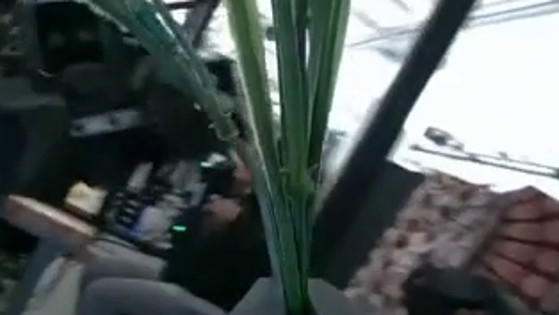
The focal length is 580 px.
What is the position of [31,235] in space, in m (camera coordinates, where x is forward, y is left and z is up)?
(1.660, 0.741, -0.232)

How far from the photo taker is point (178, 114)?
319mm

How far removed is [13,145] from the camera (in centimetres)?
29.3

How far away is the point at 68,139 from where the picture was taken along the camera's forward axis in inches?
11.93

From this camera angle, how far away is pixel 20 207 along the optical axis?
1567 mm

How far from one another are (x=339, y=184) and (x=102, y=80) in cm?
38.1

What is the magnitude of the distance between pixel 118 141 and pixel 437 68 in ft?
1.502

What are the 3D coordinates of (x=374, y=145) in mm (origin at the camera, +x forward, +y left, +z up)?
(668, -107, 13)

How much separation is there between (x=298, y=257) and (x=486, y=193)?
3.135 metres

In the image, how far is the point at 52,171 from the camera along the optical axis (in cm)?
29.6

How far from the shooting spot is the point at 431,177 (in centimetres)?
365.3

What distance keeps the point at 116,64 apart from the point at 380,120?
392mm

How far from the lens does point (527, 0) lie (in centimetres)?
344.2

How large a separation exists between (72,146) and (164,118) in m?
0.053

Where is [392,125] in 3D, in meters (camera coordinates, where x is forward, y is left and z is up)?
(0.671, -0.127, 0.035)

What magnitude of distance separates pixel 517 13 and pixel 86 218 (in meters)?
2.835

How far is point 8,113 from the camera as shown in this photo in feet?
0.951

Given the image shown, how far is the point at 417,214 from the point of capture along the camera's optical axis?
11.660 feet
